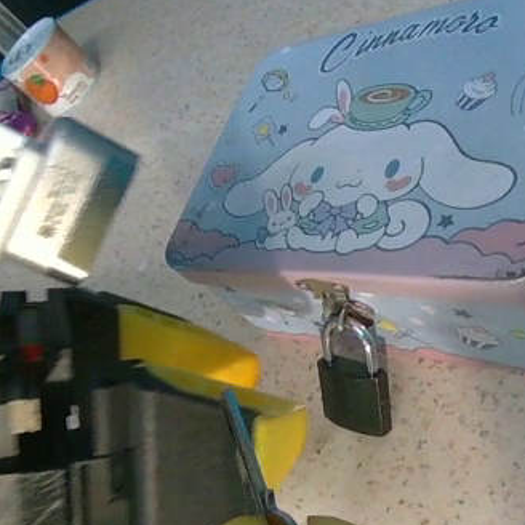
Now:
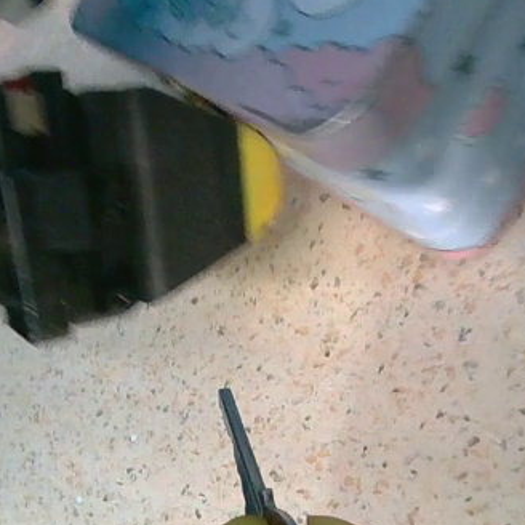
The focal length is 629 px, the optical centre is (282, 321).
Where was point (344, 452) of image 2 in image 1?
out of view
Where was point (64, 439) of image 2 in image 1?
hidden
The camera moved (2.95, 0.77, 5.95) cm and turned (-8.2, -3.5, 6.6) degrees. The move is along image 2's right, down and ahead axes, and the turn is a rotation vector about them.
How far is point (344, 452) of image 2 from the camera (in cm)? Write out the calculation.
In image 1: out of view, so can't triangulate
Depth ≈ 19.5 cm
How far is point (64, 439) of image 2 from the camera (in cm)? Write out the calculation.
In image 1: hidden, so can't triangulate
Depth ≈ 29.4 cm
